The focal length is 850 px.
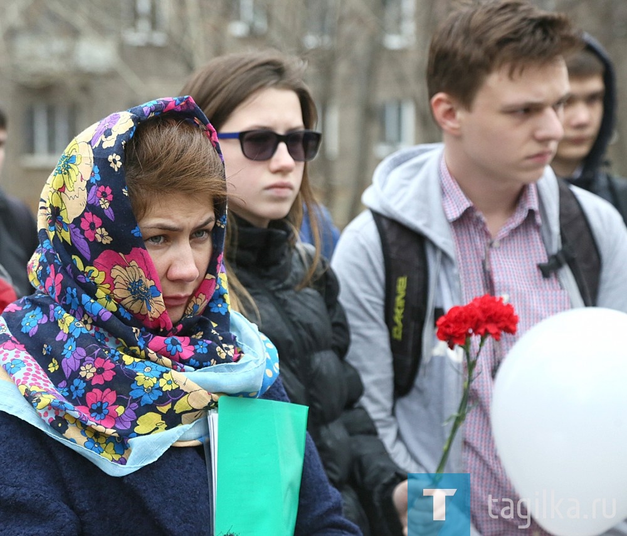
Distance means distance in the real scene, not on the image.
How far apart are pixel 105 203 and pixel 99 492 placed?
0.60 metres

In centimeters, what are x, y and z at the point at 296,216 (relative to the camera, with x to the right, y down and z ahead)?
(-6, -17, 290)

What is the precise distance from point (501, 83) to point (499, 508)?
4.62 ft

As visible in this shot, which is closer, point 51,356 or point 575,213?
point 51,356

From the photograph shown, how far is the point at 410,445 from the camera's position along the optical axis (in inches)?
113

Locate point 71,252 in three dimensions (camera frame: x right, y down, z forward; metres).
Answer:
(-0.52, -0.03, 1.83)

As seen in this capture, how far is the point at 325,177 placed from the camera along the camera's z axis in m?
12.2

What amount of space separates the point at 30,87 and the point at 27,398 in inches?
959

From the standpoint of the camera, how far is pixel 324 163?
1227 cm

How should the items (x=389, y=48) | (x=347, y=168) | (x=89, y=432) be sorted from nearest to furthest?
(x=89, y=432)
(x=389, y=48)
(x=347, y=168)

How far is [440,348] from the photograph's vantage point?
282cm

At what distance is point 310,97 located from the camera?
9.45 ft

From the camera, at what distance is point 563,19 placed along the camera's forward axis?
300 centimetres

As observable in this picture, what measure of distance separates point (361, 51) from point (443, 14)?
14.6 ft

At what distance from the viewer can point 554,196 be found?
306 cm

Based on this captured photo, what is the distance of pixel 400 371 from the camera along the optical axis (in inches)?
113

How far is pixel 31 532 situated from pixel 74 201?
2.21 feet

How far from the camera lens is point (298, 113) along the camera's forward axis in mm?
2766

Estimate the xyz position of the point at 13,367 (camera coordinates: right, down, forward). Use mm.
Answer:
(-615, 204, 1749)

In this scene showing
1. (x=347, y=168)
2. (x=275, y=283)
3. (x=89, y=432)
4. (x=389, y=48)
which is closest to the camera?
(x=89, y=432)

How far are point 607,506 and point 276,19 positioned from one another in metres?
10.2

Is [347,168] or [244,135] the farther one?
[347,168]

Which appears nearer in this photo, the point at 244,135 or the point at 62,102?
the point at 244,135
